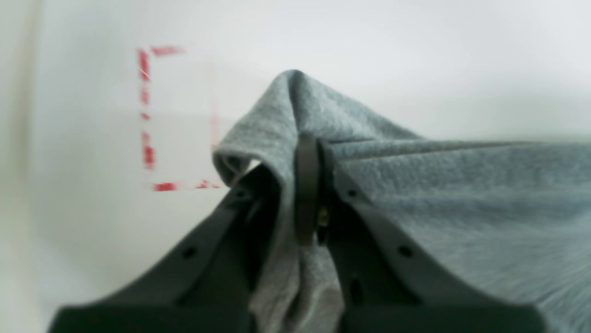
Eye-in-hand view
What's the z-distance of point (112, 36) from the camera in cm?
The depth is 30.0 centimetres.
which of point (249, 212) and point (253, 13) does the camera see from farther away
It would be point (253, 13).
By what amount is point (472, 21) deeper than point (232, 249) in cm?
17.3 centimetres farther.
